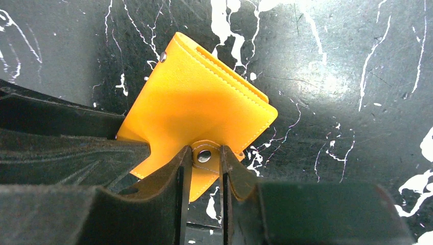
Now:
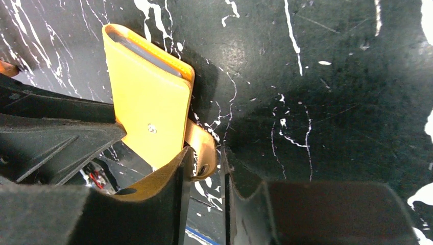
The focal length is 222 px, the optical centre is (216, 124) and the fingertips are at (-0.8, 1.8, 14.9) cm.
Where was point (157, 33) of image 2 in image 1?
[228, 60]
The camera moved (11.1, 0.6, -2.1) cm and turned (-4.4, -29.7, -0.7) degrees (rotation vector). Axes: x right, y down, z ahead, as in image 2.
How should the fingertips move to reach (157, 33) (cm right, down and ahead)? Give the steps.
In image 1: (228, 60)
Lens distortion: small
Without the rotation = (228, 60) rotated by (4.4, 29.7, 0.7) degrees = (363, 27)
Shift in x = 363 - 157 = 206 px
Pixels from centre = 363 - 216 = 147 px
Depth = (focal length · move right - pixels from centre · move ahead) / shift = (222 · 11.1 - 147 · (-2.1)) / 206 = (2464.2 - (-308.7)) / 206 = 2772.9 / 206 = 13.5 cm
Right of the camera = (x - centre x) · depth / focal length = (157 - 216) · 13.5 / 222 = -3.6 cm
Down from the camera = (y - centre y) · depth / focal length = (33 - 124) · 13.5 / 222 = -5.5 cm
Offset = (right, down, depth) - fingertips = (-3.6, -5.5, 13.5) - (-0.8, 1.8, 14.9) = (-2.8, -7.3, -1.4) cm
Would the fingertips close on that exact spot? no
